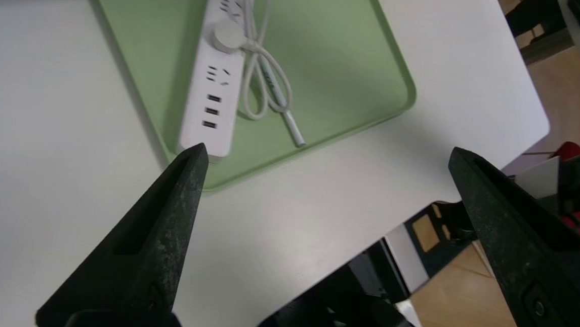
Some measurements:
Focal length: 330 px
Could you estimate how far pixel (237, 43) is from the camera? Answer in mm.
~334 mm.
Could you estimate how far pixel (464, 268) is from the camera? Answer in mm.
~1588 mm.
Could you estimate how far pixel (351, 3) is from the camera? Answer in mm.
~486 mm.
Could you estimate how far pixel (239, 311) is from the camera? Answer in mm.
~327 mm.
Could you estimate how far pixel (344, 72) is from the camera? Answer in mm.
~450 mm.
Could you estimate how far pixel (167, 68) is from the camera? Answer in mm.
~344 mm.
